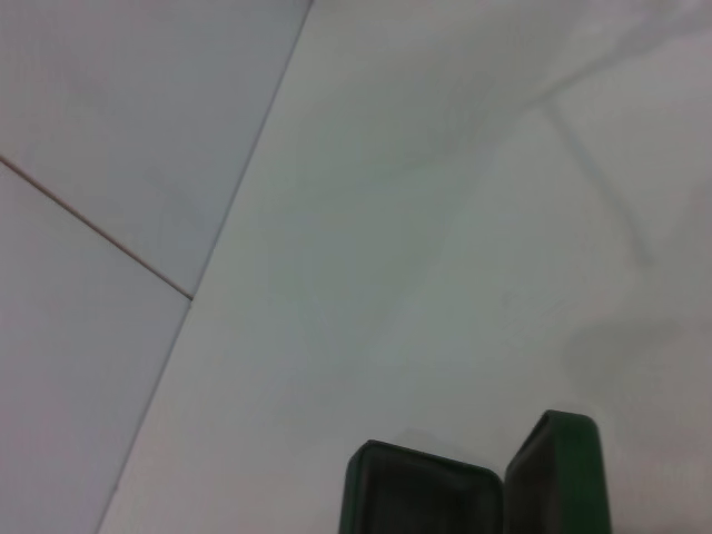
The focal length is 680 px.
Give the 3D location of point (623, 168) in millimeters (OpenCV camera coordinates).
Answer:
(135, -50, 335)

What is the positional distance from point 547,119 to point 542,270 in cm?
10.6

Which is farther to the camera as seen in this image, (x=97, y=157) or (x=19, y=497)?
(x=97, y=157)

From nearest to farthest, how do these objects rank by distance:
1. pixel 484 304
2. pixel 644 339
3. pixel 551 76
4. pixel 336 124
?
pixel 644 339, pixel 484 304, pixel 551 76, pixel 336 124

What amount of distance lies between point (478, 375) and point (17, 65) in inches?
12.77

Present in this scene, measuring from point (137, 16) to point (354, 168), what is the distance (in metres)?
0.192

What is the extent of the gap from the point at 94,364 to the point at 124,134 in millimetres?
157

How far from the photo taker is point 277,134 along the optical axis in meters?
0.568

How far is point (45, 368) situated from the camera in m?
0.394

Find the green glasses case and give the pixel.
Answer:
(422, 494)

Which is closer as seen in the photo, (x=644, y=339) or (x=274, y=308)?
(x=644, y=339)

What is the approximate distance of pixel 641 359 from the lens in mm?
274

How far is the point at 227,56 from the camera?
560 mm

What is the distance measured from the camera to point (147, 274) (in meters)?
0.463

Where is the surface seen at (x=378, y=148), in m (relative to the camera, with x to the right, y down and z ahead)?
(0.021, -0.085, 0.470)

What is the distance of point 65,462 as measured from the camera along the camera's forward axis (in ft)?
1.302

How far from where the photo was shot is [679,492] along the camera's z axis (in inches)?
9.42

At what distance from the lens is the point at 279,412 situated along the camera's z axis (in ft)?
1.246
